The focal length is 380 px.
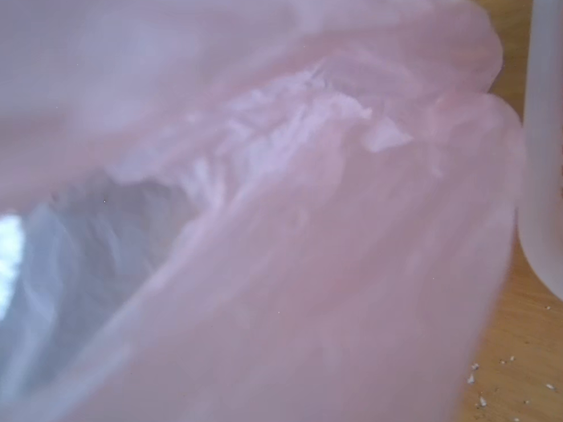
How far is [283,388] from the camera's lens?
17.8 cm

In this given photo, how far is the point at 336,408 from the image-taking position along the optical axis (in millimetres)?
184

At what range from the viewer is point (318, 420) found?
79 millimetres

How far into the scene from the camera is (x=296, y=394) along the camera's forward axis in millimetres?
87

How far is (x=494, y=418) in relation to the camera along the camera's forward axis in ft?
0.80

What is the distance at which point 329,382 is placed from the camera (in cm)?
18.7

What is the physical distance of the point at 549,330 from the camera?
23.8cm

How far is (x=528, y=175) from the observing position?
17.5 cm
